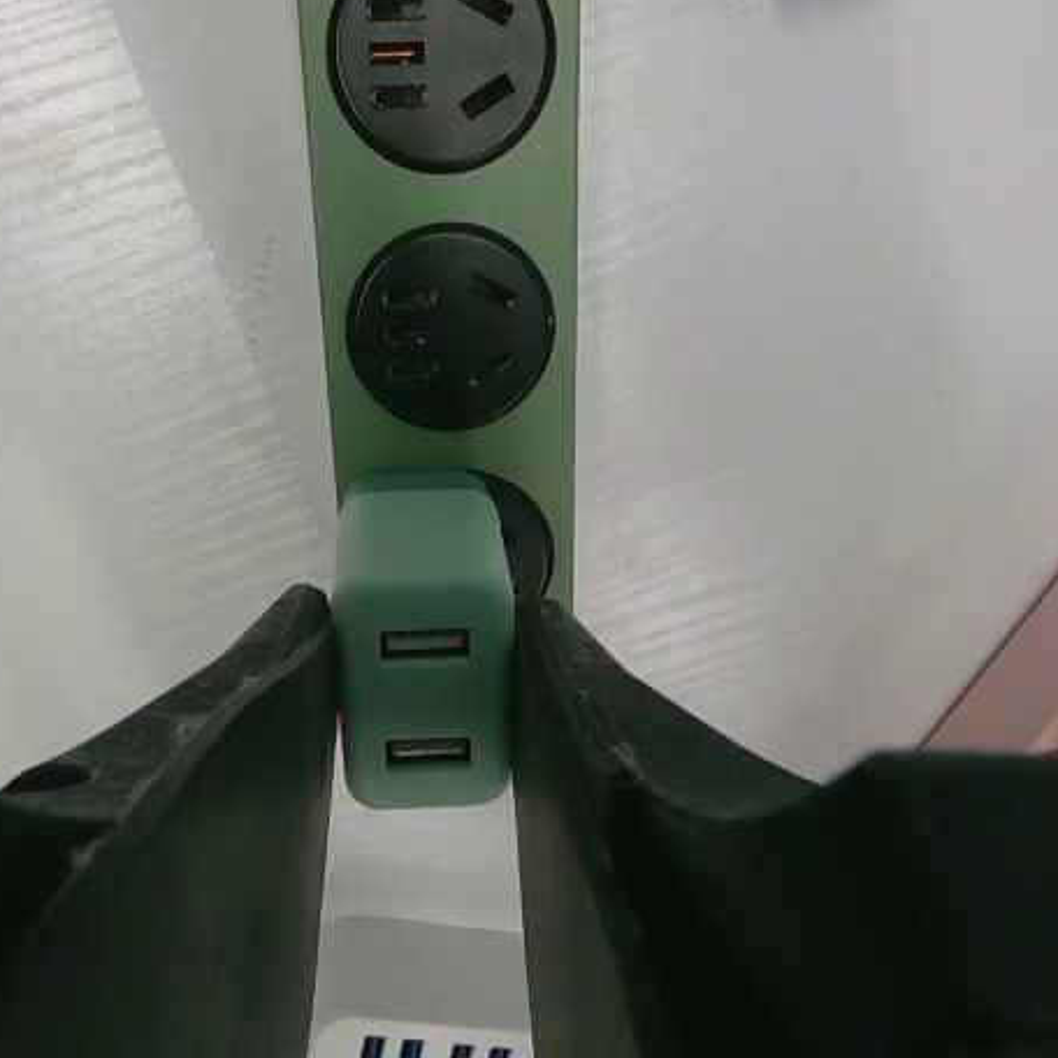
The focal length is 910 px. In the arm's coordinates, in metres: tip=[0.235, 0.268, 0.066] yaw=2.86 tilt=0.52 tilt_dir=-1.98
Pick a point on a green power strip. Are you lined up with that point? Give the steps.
Green power strip: at (439, 84)
Spot straight below the gripper: (426, 608)
Offset right in the image ≈ 0.003 m
Offset up in the image ≈ 0.080 m
Image right, in the arm's axes = (cos(yaw), sin(yaw)) = (cos(2.86), sin(2.86)) = (-0.961, 0.278)
Image up, in the arm's axes = (-sin(yaw), cos(yaw)) = (-0.278, -0.961)
Move = offset right × image right + offset up × image up = 0.003 × (-0.961, 0.278) + 0.080 × (-0.278, -0.961) = (-0.025, -0.076) m
Target = tip + move = (0.235, 0.268) + (-0.025, -0.076) = (0.210, 0.192) m
Length of the move = √((-0.025)² + (-0.076)²) = 0.080 m
Lined up (within 0.02 m)? 0.080 ≥ 0.02, so no
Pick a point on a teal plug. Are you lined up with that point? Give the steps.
Teal plug: at (425, 595)
Spot straight below the gripper: (426, 608)
Offset right in the image ≈ -0.002 m
Offset up in the image ≈ 0.013 m
Image right, in the arm's axes = (cos(yaw), sin(yaw)) = (cos(2.86), sin(2.86)) = (-0.961, 0.278)
Image up, in the arm's axes = (-sin(yaw), cos(yaw)) = (-0.278, -0.961)
Move = offset right × image right + offset up × image up = -0.002 × (-0.961, 0.278) + 0.013 × (-0.278, -0.961) = (-0.002, -0.013) m
Target = tip + move = (0.235, 0.268) + (-0.002, -0.013) = (0.233, 0.255) m
Length of the move = √((-0.002)² + (-0.013)²) = 0.013 m
Lined up (within 0.02 m)? 0.013 < 0.02, so yes
